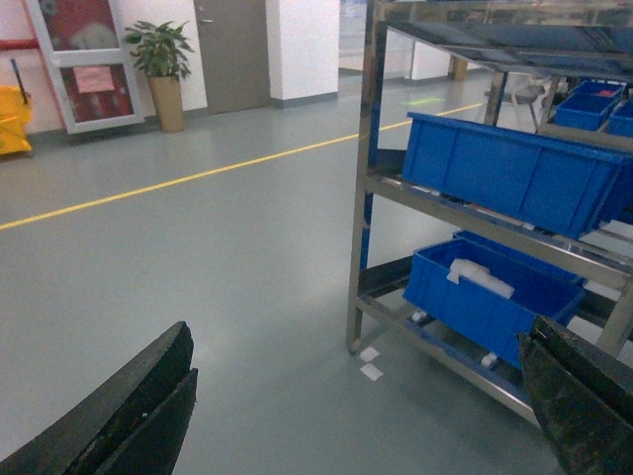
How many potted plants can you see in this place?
There is one potted plant.
Where along the depth axis is the spot at pixel <89, 414>, counting from the camera? Roughly is fine.
Its depth is about 72 millimetres.
depth of the shelf located at <361, 198> relative to the spot at pixel <563, 221>, how much more
Roughly is fine.
Depth difference is 324 millimetres.
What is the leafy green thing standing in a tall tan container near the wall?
It is a potted plant.
dist the spot at pixel <597, 425> to the shelf located at <361, 198>? Roughly is fine.
1068 millimetres or so.
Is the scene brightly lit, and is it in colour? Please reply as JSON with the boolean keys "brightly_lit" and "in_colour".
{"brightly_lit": true, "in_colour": true}
camera to the spot at pixel <497, 385> longer than camera to the spot at pixel <597, 425>?
Yes.
